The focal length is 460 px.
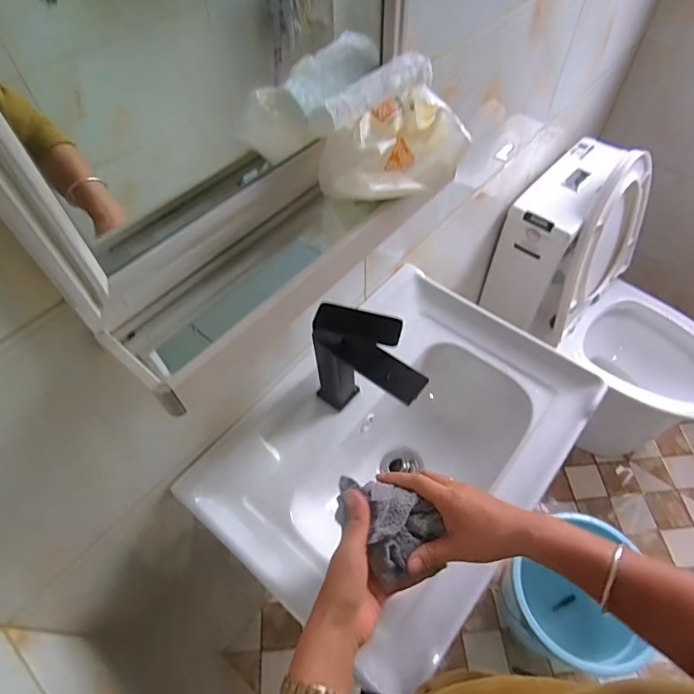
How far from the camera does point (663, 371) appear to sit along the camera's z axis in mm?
1303

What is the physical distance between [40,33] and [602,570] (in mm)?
1620

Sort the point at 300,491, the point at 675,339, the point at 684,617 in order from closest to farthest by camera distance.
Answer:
the point at 684,617 → the point at 300,491 → the point at 675,339

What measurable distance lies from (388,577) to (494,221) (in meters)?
0.88

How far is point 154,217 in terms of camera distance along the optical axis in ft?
1.46

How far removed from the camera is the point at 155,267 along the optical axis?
0.38m

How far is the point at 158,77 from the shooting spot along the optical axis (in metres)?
1.42

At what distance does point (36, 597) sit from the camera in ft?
1.71

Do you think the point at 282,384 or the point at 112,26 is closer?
the point at 282,384

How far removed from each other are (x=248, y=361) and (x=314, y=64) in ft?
1.18

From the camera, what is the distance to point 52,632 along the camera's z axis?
53.4cm

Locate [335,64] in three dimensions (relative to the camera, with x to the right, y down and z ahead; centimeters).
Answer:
(-1.1, -27.2, 44.6)

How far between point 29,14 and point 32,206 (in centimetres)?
129.9

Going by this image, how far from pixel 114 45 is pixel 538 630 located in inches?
71.55

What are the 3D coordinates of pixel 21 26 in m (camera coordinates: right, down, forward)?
(-0.814, -0.802, 1.157)

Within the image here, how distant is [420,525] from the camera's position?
46.1 cm

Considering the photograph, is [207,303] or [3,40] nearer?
[207,303]

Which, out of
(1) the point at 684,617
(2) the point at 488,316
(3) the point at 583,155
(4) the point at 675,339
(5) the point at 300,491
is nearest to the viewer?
(1) the point at 684,617

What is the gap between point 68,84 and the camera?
1277 mm

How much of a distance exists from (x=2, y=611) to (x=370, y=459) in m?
0.47

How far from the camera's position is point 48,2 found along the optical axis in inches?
45.28

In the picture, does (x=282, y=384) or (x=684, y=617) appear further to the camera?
(x=282, y=384)

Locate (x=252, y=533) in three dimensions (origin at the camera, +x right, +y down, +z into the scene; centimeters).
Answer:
(-11.4, 22.5, 55.8)
